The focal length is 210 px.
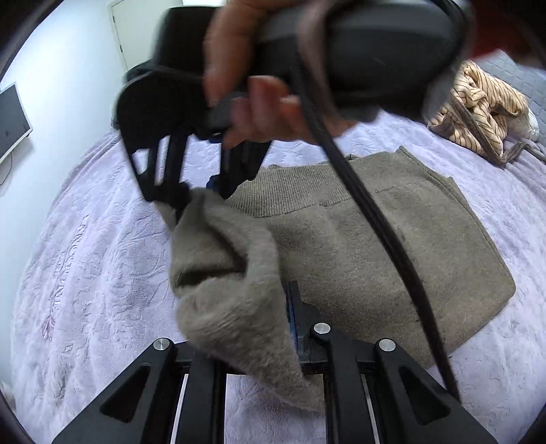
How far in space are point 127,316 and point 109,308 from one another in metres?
0.034

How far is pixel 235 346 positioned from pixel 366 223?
0.656 ft

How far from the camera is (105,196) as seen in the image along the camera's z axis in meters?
0.308

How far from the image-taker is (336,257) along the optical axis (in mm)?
196

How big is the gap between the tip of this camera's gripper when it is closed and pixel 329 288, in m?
0.070

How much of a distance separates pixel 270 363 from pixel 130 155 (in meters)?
0.122

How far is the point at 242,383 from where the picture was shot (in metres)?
0.130

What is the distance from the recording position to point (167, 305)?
0.179 meters

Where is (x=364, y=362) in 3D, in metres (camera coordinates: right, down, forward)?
(0.033, 0.048, 0.061)

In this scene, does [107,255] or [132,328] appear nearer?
[132,328]

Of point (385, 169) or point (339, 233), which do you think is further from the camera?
point (385, 169)

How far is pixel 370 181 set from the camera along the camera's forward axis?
0.254 meters

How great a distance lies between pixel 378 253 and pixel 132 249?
0.286 metres

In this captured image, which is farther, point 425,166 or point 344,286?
point 425,166

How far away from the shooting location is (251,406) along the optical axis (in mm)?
117

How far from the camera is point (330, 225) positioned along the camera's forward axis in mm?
219

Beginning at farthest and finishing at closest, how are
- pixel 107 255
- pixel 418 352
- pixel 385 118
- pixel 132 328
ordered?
pixel 385 118 → pixel 107 255 → pixel 132 328 → pixel 418 352

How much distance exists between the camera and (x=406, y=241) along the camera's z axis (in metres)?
0.199

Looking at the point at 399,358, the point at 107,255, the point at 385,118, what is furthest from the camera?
the point at 385,118

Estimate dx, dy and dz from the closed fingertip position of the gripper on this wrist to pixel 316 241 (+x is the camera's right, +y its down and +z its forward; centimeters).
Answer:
(4.3, -2.4, 7.8)

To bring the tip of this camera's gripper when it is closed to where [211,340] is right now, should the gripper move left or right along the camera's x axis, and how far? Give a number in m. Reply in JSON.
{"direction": "left", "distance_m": 0.020}

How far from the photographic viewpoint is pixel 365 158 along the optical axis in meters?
0.277

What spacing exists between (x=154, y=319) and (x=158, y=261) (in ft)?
0.217

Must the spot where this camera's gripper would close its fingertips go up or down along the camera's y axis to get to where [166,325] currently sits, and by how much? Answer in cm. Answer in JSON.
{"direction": "down", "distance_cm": 5.4}

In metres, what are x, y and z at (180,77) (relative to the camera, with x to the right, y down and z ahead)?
(-0.042, -0.070, 0.069)

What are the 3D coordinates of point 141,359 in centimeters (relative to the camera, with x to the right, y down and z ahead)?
(-4.7, 4.5, 5.3)

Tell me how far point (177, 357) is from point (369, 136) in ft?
1.373
